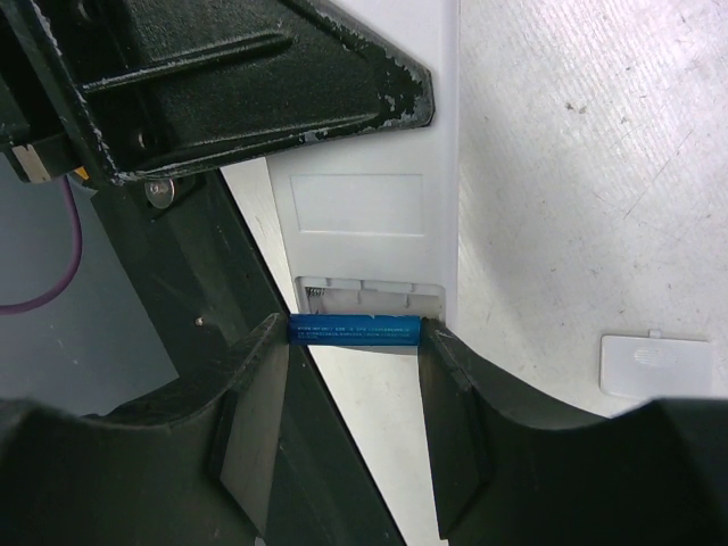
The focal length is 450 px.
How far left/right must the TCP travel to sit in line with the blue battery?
left: 0.5 centimeters
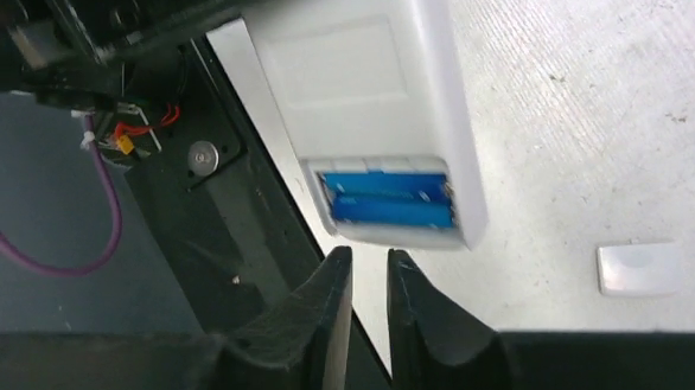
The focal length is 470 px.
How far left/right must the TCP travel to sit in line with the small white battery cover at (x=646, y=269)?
right: 18.3 centimeters
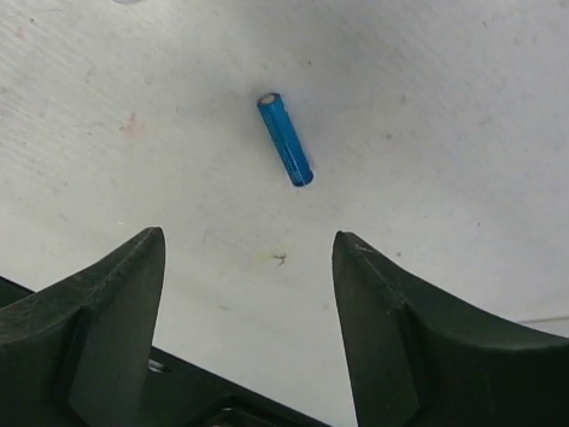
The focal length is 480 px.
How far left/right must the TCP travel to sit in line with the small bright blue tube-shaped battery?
right: 0.9 centimeters
